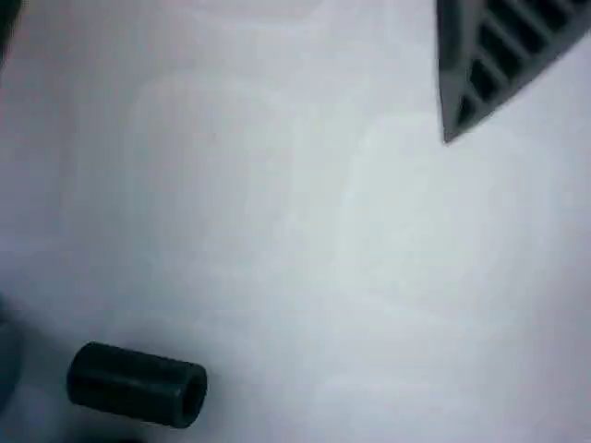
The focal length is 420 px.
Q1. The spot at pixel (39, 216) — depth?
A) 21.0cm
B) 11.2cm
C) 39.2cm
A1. A

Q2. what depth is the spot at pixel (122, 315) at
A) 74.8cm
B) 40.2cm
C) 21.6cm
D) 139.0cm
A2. C

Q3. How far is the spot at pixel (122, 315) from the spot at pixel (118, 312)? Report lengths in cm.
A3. 0.2cm

